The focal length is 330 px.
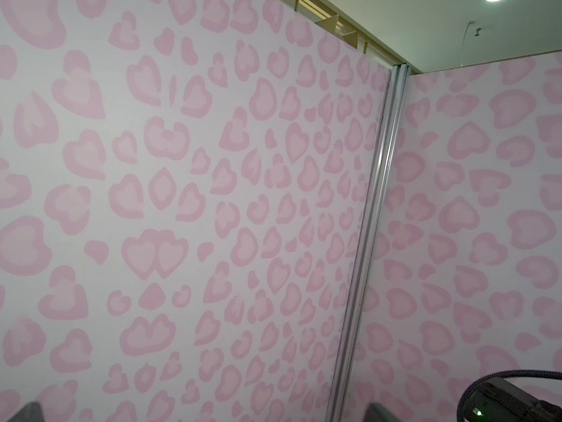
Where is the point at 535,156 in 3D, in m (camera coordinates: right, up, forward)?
(0.471, 0.093, 0.784)

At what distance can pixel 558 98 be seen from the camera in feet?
2.538

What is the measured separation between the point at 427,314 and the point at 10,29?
0.934m

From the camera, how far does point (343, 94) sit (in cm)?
81.5

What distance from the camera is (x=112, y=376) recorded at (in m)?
0.455

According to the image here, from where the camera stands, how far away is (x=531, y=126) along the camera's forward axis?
79.1 cm

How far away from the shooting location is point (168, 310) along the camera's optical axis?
52.5cm

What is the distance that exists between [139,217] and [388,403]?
0.780 m

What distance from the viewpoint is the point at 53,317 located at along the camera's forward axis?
15.07 inches

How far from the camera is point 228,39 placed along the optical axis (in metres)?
0.566

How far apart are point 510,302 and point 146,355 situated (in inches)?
28.53

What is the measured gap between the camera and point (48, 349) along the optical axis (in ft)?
1.249

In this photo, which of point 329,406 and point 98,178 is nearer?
point 98,178

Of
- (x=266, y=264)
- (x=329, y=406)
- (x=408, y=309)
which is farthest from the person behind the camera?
(x=329, y=406)

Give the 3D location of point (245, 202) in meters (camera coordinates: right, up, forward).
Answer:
(-0.072, 0.015, 0.636)

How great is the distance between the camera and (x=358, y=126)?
2.868 feet

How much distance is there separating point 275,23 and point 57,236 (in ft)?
1.699

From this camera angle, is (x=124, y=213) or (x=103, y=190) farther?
(x=124, y=213)

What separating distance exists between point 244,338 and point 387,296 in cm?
42.0

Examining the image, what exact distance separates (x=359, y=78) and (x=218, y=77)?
0.409 metres

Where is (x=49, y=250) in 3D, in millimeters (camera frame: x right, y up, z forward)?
(-303, -48, 374)

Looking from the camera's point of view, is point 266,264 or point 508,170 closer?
point 266,264

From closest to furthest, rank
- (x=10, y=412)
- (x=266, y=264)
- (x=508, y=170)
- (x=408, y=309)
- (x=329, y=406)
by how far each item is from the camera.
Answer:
1. (x=10, y=412)
2. (x=266, y=264)
3. (x=508, y=170)
4. (x=408, y=309)
5. (x=329, y=406)
